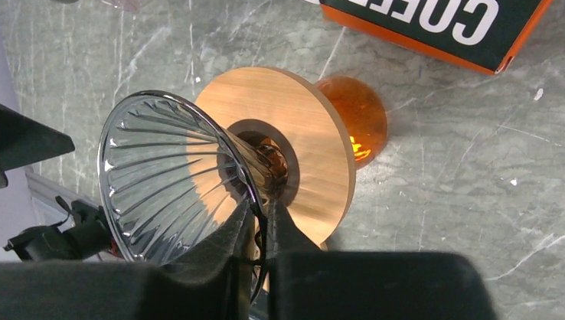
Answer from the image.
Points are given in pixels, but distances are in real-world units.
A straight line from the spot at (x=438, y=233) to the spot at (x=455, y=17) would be 184 mm long.
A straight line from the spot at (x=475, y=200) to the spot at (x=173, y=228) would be 241 mm long.
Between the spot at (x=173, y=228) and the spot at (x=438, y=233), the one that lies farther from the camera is the spot at (x=438, y=233).
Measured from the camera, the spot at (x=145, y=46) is 431 mm away.
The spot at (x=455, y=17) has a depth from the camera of 206 mm.
